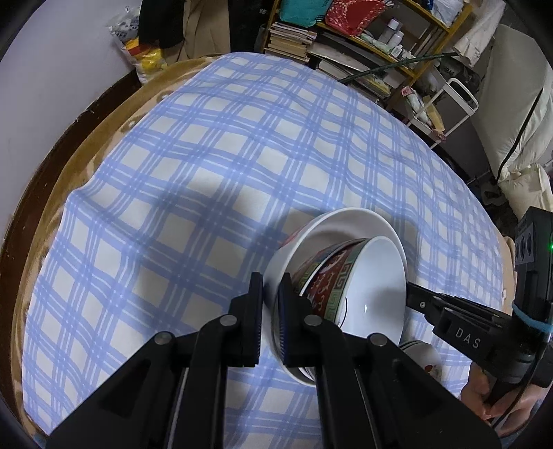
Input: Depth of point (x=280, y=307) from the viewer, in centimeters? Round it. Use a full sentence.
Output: From the lens, point (x=280, y=307) is about 9 centimeters away.
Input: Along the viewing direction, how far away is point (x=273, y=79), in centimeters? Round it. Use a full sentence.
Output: The distance from the camera to point (x=273, y=79) is 30 centimeters.
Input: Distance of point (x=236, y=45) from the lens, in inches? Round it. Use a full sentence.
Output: The estimated depth of point (x=236, y=45) from the camera is 27 inches.
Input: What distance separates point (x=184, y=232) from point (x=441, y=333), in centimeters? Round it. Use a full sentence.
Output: distance from point (x=184, y=232) to point (x=441, y=333) is roughly 21 centimeters
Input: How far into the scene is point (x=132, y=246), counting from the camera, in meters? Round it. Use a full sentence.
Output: From the viewpoint of this photo, point (x=132, y=246) is 0.16 meters away.
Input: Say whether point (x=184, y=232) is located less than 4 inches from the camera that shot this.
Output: no
